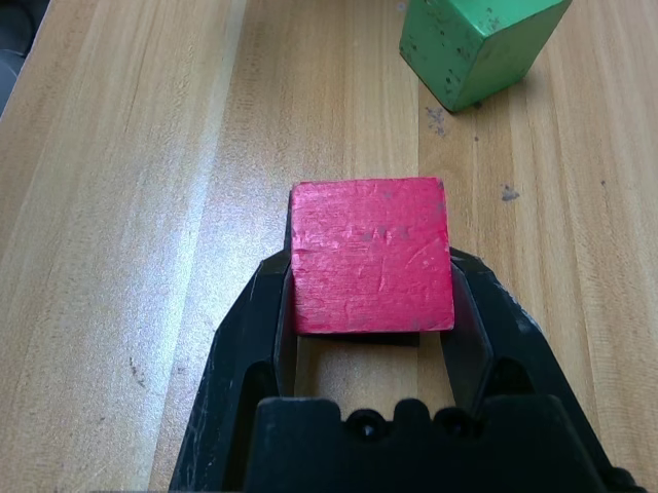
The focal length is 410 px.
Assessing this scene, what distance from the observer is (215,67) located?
0.595ft

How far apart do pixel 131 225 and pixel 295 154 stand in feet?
0.228

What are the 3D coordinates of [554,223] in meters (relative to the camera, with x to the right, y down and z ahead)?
(0.087, -0.009, 0.152)

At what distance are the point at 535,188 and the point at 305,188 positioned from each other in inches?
3.90

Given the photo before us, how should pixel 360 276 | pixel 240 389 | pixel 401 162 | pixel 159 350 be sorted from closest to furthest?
1. pixel 240 389
2. pixel 360 276
3. pixel 159 350
4. pixel 401 162

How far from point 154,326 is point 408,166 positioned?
0.112 metres

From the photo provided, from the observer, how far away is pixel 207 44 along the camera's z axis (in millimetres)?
187

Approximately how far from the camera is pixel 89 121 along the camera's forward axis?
0.559 feet

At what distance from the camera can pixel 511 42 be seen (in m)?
0.145

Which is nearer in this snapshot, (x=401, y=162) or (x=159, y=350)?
(x=159, y=350)

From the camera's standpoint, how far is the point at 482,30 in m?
0.136

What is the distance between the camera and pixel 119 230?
152 millimetres

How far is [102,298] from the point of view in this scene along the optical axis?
0.142m

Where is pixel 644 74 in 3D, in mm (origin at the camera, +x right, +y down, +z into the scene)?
(143, -77, 179)

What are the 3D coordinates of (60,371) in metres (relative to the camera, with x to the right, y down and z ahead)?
(-0.088, 0.042, 0.133)

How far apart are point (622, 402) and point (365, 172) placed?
0.385ft

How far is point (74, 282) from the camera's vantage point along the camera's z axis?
0.473 ft

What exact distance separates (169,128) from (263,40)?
6.3 cm

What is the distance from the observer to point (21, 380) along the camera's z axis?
0.132m

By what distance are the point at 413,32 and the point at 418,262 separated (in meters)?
0.111

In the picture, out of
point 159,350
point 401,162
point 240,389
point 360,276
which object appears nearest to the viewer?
point 240,389

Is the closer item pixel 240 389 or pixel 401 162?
pixel 240 389
